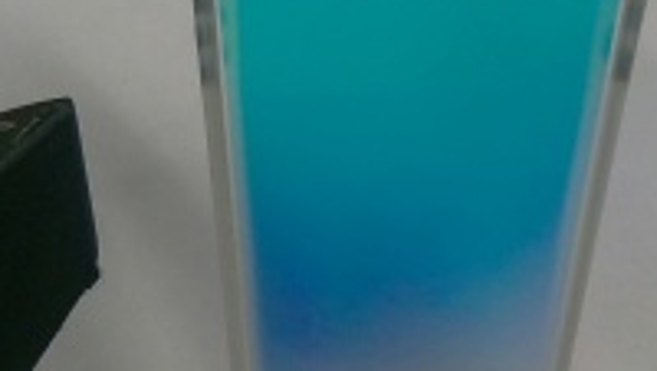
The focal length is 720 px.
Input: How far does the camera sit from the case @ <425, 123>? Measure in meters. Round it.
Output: 0.13 m
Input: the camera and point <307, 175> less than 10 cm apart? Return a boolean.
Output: false
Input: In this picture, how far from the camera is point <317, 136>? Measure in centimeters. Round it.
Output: 13 cm
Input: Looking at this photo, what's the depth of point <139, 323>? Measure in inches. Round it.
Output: 10 in
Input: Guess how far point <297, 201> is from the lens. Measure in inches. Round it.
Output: 6 in
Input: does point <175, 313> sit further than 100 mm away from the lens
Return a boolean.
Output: true
